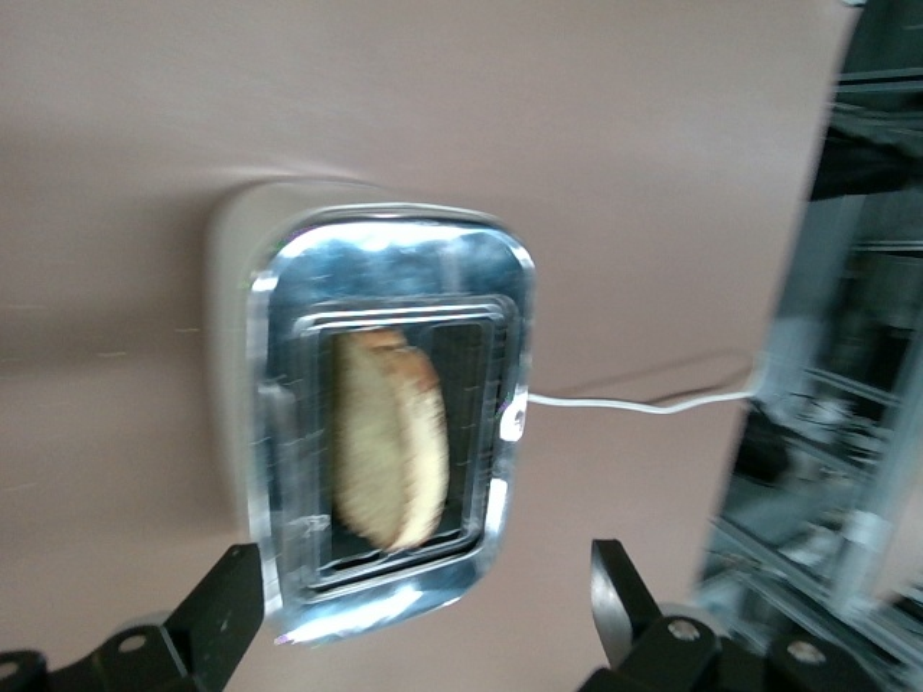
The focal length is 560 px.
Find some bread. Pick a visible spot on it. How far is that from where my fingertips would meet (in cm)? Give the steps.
Where the fingertips would meet: at (428, 551), depth ~ 16.4 cm
Bread: at (387, 454), depth ~ 25.9 cm
Forward = object depth - fingertip depth = 25.9 - 16.4 = 9.5 cm
Right of the fingertips ~ -2.5 cm
Down from the fingertips ~ -1.0 cm
Distance = sqrt(forward**2 + right**2 + down**2) = sqrt(9.5**2 + (-2.5)**2 + (-1.0)**2) = 9.9 cm
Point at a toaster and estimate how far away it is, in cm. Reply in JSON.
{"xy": [281, 433], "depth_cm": 26.1}
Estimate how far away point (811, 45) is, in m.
0.603
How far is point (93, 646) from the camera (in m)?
0.432
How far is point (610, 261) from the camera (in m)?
0.565
